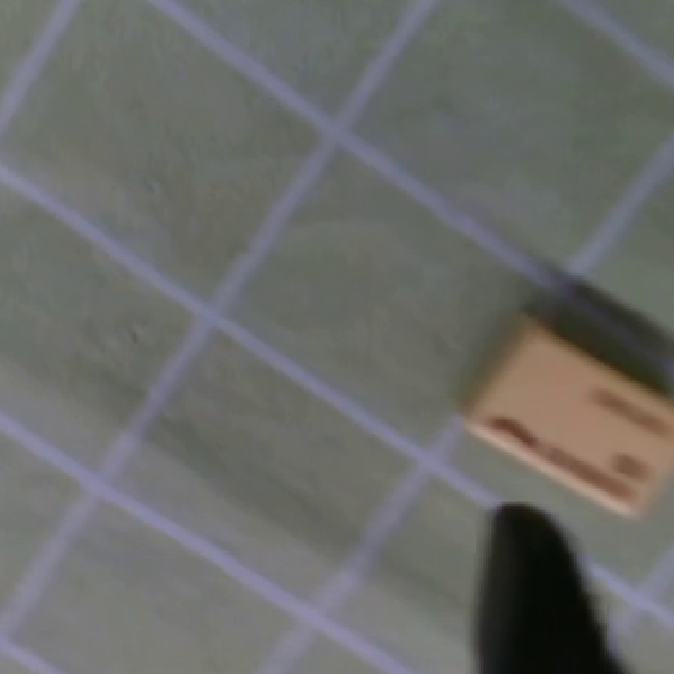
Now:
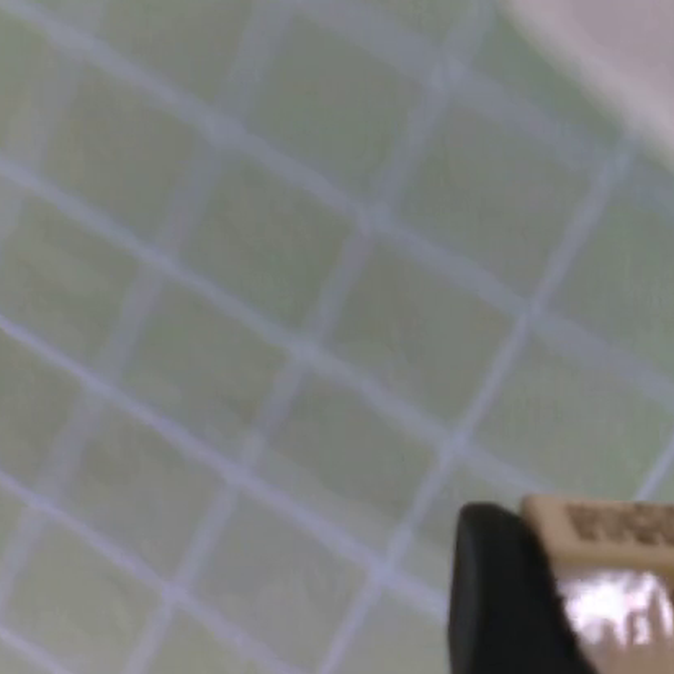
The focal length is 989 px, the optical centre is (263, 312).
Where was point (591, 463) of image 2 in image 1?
[422, 303]
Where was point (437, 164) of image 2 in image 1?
out of view
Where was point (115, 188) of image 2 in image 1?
out of view
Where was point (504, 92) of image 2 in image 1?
out of view
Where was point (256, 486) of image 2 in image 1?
out of view
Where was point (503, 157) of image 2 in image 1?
out of view
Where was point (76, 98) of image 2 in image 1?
out of view
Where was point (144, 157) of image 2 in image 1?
out of view
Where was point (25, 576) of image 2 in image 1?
out of view
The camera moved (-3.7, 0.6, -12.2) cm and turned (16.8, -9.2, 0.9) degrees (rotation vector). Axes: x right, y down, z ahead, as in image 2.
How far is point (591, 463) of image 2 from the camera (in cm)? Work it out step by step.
In image 1: (422, 303)
Lens distortion: small
Corrected for the turn = (422, 303) rotated by (-16.8, 9.2, -0.9) degrees = (605, 603)
Parallax in y = 603 - 463 = 140 px
Pixels from centre = 603 - 312 = 291 px
Depth = (focal length * move down - pixels from centre * move ahead) / parallax = (989 * 0.6 - 291 * (-12.2)) / 140 = (593.4 - (-3550.2)) / 140 = 4143.6 / 140 = 29.6 cm
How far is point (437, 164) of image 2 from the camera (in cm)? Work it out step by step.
In image 1: out of view, so can't triangulate
Depth by eye ~ 29.8 cm
